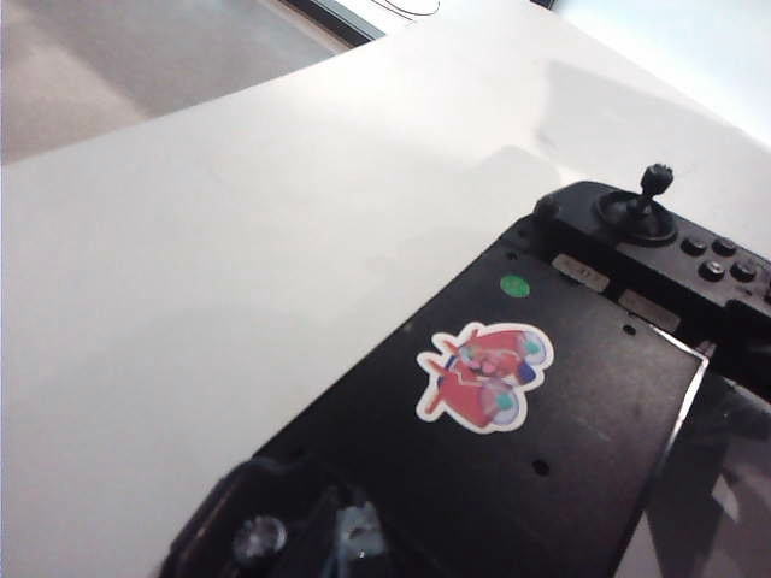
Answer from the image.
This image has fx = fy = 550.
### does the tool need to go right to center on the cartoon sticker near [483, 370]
yes

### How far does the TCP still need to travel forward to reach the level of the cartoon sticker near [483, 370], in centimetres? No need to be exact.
6

